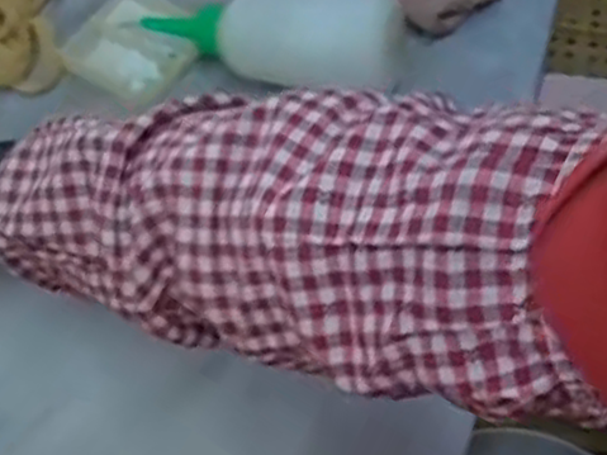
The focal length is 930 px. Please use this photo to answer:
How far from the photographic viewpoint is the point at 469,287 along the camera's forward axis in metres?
0.26

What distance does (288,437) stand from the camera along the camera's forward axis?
464 mm

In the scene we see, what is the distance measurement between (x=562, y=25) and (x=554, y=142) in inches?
34.49

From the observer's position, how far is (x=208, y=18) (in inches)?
21.59

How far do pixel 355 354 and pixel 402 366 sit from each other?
0.80 inches

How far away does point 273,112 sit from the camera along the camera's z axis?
1.088ft

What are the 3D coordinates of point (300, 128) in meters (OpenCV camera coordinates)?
(-0.001, -0.034, 0.320)

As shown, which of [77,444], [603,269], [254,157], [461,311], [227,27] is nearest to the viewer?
[603,269]

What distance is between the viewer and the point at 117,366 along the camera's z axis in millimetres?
479

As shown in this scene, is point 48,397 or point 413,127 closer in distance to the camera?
point 413,127

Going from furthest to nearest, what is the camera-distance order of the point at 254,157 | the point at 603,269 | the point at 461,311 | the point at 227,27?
the point at 227,27 > the point at 254,157 > the point at 461,311 > the point at 603,269

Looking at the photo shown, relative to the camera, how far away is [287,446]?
462 mm

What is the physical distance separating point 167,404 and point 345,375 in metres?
0.19

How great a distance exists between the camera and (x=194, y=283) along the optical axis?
0.34 meters

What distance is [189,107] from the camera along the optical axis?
0.39 meters

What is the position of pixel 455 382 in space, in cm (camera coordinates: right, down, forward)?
(4.4, 4.5, 26.9)

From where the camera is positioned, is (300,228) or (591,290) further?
(300,228)

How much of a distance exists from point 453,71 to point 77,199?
10.50 inches

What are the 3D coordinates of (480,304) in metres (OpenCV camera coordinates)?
(0.049, 0.021, 0.257)

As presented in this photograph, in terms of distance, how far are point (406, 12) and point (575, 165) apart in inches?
13.16

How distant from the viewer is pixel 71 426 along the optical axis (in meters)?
0.47

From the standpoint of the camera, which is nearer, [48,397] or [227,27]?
[48,397]

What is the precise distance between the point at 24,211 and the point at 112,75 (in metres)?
0.19
